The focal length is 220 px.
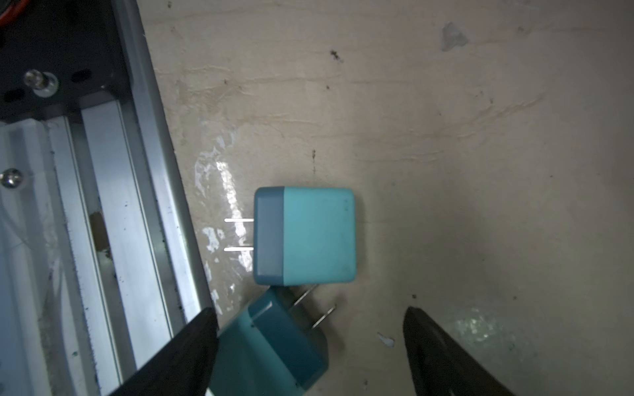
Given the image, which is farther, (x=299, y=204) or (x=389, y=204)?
(x=389, y=204)

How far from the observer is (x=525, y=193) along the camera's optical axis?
0.126m

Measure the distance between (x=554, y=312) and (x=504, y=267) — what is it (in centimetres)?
3.4

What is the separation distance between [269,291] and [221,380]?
0.037m

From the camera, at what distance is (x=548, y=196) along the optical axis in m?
0.126

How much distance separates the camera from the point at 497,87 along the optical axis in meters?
0.132

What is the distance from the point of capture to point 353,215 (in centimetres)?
10.0

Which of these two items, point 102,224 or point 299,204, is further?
point 102,224

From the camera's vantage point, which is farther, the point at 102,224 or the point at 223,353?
the point at 102,224

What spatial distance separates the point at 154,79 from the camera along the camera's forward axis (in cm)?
13.2

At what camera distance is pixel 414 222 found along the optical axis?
12.4cm

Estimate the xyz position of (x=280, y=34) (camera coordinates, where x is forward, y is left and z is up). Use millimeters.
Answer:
(135, 20, 91)

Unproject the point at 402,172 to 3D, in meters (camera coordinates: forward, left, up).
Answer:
(0.127, -0.051, 0.012)

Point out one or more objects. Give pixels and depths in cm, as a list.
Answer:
- lighter plug (308, 236): 9.7 cm
- aluminium rail (136, 205): 12.4 cm
- darker plug (274, 343): 9.2 cm

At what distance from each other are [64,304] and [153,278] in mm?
44

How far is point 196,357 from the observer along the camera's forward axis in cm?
7.9

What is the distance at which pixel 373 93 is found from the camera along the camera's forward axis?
131 millimetres

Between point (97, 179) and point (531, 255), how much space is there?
9.62 inches
